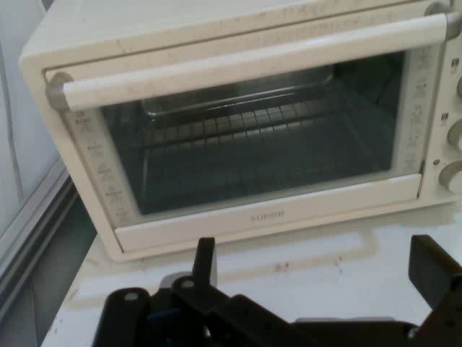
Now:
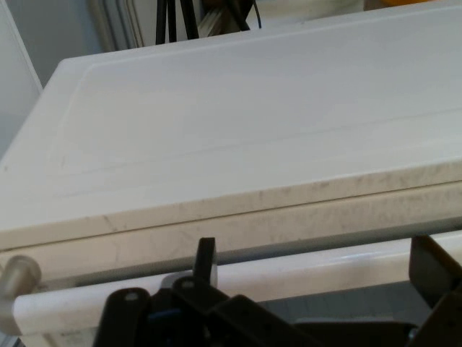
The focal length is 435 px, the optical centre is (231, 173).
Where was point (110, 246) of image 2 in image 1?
[121, 65]
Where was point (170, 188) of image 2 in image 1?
[160, 24]
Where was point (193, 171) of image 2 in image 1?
[175, 16]
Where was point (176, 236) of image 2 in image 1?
[166, 57]
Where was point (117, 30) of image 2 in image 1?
out of view
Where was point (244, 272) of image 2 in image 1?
[209, 64]
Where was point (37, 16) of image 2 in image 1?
out of view
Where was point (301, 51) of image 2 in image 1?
out of view
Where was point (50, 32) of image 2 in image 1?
out of view
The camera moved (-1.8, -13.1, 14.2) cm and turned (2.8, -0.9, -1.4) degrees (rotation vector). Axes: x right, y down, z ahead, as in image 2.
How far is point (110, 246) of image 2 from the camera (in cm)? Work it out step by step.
Same point in image 1: (121, 65)
Lens distortion: small
Corrected for the turn = (121, 65) rotated by (-2.8, 0.9, 1.4) degrees = (132, 85)
Shift in y = 85 - 246 = -161 px
Pixels from centre = 85 - 173 = -88 px
Depth = (focal length · move down - pixels from centre · move ahead) / shift = (435 · (-13.1) - (-88) · 14.2) / (-161) = (-5698.5 - (-1249.6)) / (-161) = -4448.9 / (-161) = 27.6 cm
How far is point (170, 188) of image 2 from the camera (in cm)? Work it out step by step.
Same point in image 1: (160, 24)
Lens distortion: small
Corrected for the turn = (160, 24) rotated by (-2.8, 0.9, 1.4) degrees = (171, 46)
Shift in y = 46 - 188 = -142 px
Pixels from centre = 46 - 173 = -127 px
Depth = (focal length · move down - pixels from centre · move ahead) / shift = (435 · (-13.1) - (-127) · 14.2) / (-142) = (-5698.5 - (-1803.4)) / (-142) = -3895.1 / (-142) = 27.4 cm
